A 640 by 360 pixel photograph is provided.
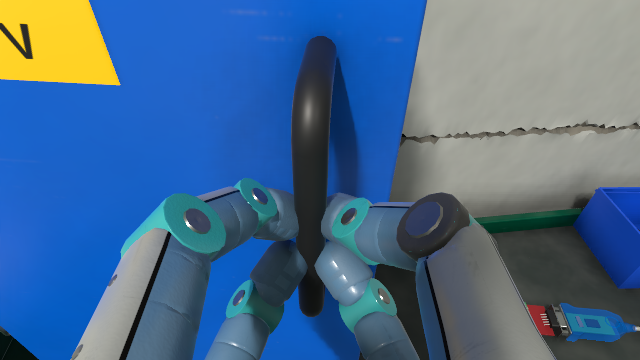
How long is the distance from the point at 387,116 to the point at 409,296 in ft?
1.06

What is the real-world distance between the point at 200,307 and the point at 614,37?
1.503 feet

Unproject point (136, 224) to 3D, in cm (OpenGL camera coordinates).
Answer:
(-8.9, -2.2, -17.9)

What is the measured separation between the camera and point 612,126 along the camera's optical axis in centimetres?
43.9

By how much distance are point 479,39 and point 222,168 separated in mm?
298

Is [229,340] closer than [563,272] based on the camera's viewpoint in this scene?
Yes

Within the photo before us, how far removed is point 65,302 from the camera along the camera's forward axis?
238 mm

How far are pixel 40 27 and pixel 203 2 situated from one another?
0.182 ft

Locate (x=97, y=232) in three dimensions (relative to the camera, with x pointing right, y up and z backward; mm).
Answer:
(-113, -27, -186)

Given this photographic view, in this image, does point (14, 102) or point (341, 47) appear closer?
point (341, 47)

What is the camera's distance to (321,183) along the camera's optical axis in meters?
0.10

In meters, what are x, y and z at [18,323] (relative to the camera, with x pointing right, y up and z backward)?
(-0.217, -0.103, -0.265)

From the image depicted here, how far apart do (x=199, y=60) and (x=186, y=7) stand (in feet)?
0.05

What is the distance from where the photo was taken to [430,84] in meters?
0.37

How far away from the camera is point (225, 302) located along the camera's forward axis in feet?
0.73

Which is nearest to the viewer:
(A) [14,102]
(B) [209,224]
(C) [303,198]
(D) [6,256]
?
(B) [209,224]

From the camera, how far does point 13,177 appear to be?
0.539 feet

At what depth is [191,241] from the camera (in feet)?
0.22

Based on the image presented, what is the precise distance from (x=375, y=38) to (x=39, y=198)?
0.17 metres

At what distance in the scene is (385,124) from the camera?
0.428ft

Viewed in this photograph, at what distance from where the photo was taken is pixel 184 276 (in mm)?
61

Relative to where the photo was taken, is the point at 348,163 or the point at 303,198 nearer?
the point at 303,198

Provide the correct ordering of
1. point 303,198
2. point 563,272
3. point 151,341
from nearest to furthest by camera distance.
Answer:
1. point 151,341
2. point 303,198
3. point 563,272
